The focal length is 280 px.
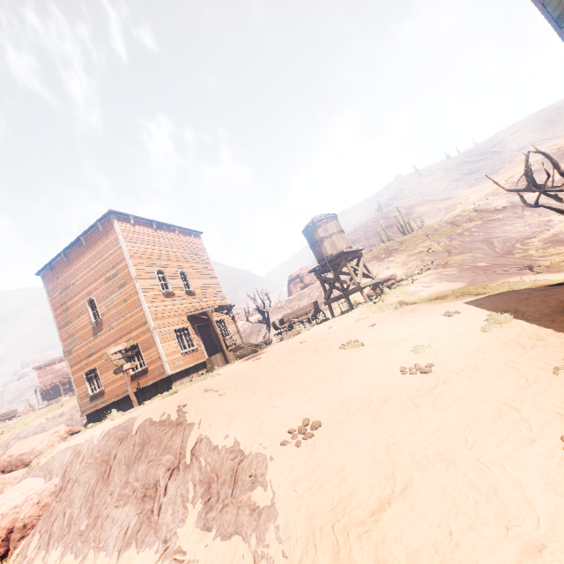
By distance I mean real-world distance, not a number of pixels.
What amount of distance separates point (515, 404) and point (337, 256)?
1370cm

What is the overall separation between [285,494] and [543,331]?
647 centimetres

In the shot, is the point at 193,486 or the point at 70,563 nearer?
the point at 193,486

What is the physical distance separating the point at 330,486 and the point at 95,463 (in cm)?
821

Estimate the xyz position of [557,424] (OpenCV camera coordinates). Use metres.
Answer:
(3.57, 1.85, 3.66)

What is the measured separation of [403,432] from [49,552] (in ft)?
30.8

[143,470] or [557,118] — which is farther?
[557,118]

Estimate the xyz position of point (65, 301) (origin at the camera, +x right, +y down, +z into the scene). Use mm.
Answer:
(-14325, 1313, 18672)

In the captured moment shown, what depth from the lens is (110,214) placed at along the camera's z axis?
1689 cm

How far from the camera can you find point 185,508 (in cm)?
538

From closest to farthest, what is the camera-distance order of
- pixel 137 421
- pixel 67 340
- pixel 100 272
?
pixel 137 421 → pixel 100 272 → pixel 67 340

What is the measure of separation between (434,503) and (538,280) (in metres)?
12.1

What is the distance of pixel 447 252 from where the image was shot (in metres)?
25.2

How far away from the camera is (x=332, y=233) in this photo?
18.0 metres

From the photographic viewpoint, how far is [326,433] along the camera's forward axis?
207 inches

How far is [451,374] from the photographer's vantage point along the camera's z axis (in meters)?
5.83

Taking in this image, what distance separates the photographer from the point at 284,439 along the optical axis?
5.50 meters

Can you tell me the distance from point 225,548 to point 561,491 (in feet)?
14.5

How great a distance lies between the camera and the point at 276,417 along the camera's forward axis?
21.1ft

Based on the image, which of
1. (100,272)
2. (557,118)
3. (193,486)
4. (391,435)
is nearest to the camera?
(391,435)

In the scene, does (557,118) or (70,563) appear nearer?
(70,563)

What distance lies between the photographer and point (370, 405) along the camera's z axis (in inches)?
224

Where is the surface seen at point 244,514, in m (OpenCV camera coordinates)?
(-0.60, 3.72, 4.52)
